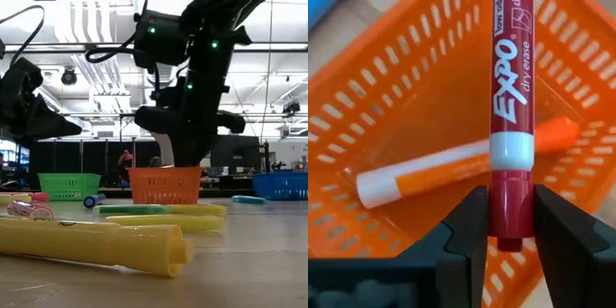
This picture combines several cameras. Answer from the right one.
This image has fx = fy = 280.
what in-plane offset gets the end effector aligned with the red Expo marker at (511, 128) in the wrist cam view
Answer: 2 millimeters to the left; 27 millimeters up
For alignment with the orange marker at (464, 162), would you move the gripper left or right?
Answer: Left
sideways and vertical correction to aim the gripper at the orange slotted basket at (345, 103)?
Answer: 73 millimeters to the left; 33 millimeters up
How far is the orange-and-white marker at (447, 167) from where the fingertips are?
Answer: 48 millimeters
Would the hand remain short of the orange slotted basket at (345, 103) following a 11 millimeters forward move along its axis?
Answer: Yes
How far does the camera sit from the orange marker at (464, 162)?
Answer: 146 millimeters
